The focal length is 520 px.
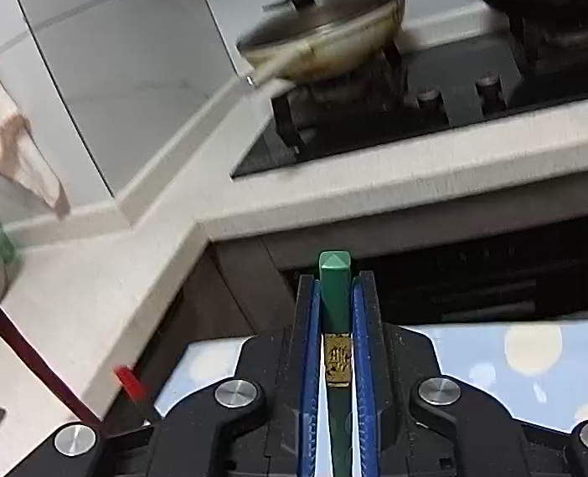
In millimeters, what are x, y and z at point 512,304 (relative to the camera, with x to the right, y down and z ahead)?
(331, 109, 747)

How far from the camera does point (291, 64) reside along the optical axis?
0.801 meters

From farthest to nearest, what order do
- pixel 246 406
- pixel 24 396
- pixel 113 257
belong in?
pixel 113 257
pixel 24 396
pixel 246 406

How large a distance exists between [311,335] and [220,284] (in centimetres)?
73.2

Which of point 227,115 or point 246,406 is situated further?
point 227,115

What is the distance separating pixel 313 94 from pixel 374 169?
0.999 ft

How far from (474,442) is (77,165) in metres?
0.832

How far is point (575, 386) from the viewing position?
376 mm

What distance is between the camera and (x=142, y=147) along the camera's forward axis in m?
0.900

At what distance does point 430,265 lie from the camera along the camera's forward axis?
736mm

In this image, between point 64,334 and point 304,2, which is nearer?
point 64,334

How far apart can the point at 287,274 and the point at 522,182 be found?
381 mm

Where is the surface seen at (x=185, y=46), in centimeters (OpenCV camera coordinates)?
(-24.3, -41.1, 106.1)

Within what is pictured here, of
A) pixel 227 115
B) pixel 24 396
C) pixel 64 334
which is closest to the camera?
pixel 24 396

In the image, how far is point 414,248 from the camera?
0.721m

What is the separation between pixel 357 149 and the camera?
761 millimetres

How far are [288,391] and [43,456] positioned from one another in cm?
4.2

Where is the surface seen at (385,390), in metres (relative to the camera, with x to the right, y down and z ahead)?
(0.015, 0.026, 0.084)

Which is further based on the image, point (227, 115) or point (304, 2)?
point (227, 115)

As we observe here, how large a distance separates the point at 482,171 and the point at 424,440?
0.588 meters

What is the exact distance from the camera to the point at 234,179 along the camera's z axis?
846 millimetres

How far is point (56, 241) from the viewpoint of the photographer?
90.8 cm

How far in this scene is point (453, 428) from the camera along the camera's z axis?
7.2cm
